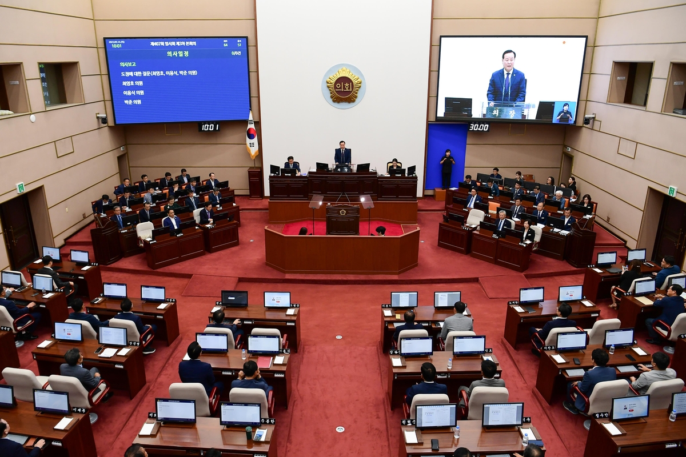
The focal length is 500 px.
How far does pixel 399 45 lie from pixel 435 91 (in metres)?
1.86

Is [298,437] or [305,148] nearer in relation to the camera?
[298,437]

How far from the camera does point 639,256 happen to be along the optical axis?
1051cm

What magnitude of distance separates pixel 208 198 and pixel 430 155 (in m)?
7.57

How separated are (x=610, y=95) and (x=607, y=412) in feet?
36.6

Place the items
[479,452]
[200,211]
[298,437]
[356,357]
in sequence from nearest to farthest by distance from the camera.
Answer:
[479,452]
[298,437]
[356,357]
[200,211]

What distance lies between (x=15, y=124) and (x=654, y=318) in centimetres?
1391

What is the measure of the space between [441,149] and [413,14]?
4.42 metres

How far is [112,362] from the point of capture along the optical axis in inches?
284

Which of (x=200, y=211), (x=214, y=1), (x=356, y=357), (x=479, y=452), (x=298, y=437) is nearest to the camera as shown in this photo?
(x=479, y=452)

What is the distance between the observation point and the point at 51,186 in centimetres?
1287

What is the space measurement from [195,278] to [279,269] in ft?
6.39

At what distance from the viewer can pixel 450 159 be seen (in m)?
16.7

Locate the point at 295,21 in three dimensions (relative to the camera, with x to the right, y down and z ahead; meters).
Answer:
(-1.49, -6.49, 15.60)

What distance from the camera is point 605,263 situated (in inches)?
413

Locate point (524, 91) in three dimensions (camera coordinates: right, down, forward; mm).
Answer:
(5670, -4295, 15562)

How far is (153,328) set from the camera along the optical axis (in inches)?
343

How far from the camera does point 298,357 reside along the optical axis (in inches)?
339

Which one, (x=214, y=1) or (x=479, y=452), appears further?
(x=214, y=1)

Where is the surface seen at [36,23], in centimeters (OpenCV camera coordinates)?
(-758, -507, 1231)

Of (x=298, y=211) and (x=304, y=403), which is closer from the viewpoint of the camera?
(x=304, y=403)

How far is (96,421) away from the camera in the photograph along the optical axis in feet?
23.0

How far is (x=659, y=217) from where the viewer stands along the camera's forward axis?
41.4 feet
